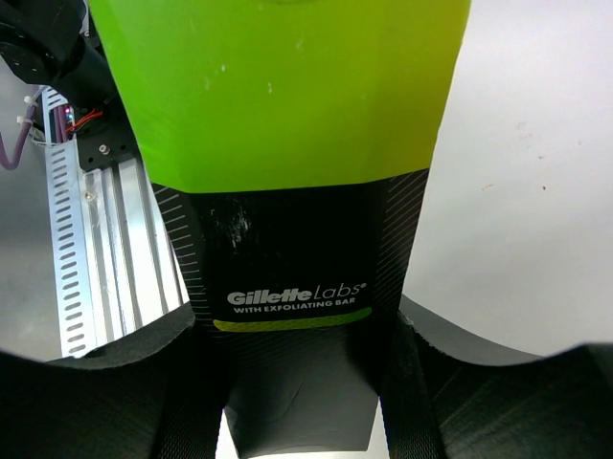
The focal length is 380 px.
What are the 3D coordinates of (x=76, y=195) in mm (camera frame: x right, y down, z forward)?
(-253, -39, 411)

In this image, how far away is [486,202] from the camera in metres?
0.33

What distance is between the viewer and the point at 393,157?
0.07 m

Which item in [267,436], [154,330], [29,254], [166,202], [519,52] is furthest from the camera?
[29,254]

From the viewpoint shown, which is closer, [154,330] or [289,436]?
[154,330]

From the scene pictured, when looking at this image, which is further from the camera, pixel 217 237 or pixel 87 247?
pixel 87 247

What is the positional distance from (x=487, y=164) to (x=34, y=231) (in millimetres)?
473

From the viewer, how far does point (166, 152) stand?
0.202 ft

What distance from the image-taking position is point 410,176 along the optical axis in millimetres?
69

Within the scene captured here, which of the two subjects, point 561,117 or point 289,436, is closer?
point 289,436

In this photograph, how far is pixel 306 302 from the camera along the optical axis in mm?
87

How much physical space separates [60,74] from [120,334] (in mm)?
263

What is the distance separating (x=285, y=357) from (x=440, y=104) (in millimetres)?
73

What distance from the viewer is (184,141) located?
60 mm

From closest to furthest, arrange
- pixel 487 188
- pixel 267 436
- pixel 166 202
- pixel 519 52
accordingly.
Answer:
pixel 166 202, pixel 267 436, pixel 487 188, pixel 519 52

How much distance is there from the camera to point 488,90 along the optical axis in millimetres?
360

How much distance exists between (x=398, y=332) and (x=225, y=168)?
0.209 ft

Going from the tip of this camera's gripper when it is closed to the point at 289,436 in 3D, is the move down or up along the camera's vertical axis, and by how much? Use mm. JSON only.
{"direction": "down", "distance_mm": 55}

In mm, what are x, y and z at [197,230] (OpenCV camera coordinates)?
(-20, 0, 71)

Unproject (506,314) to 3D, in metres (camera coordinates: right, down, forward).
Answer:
(0.163, 0.068, 0.301)

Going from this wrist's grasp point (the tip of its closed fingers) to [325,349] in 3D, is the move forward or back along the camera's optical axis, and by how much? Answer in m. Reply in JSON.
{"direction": "back", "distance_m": 0.049}

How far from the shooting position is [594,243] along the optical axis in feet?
1.00

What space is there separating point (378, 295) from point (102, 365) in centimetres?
5.9

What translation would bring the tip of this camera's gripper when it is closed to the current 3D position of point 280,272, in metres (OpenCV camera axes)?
(-0.003, -0.012, -0.069)

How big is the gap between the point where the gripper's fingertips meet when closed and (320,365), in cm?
4.7

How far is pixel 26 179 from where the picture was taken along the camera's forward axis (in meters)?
0.43

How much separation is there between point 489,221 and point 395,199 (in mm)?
291
